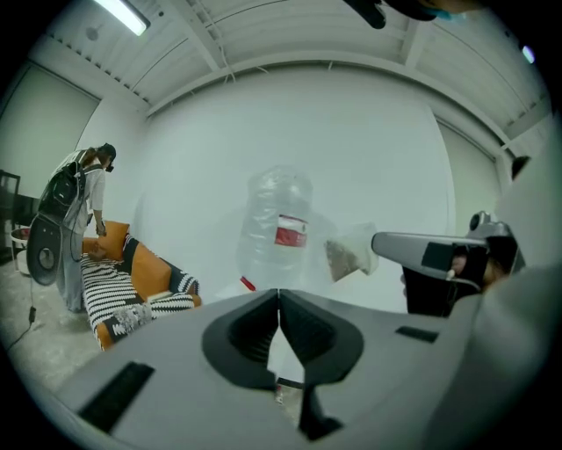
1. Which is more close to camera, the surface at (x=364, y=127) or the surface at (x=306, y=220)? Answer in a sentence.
Between the surface at (x=364, y=127) and the surface at (x=306, y=220), the one that comes first in depth is the surface at (x=306, y=220).
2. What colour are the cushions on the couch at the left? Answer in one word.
Orange
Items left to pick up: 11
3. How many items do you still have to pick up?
I still have 11 items to pick up.
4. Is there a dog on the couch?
No, there isn't.
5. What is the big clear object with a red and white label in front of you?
A clear plastic bottle
